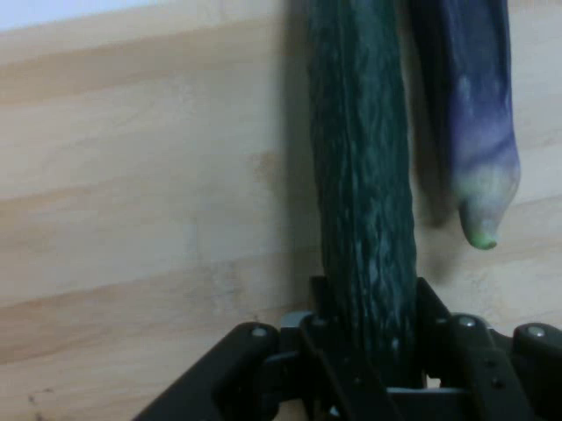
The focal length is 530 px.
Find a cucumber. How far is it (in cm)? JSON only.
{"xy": [357, 107], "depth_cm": 16.3}
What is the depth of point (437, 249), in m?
0.229
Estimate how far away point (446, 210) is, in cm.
23.3
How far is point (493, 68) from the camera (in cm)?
22.2
